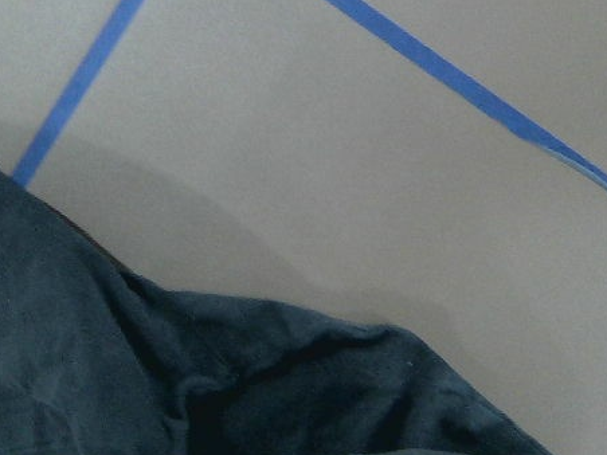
- 3D distance between the spot at (587, 301) and the spot at (353, 250): 11.4 cm
- 3D distance between the spot at (476, 293) and the spot at (410, 302): 3.2 cm
- 3D distance between the spot at (100, 51) and the spot at (466, 227): 19.8 cm
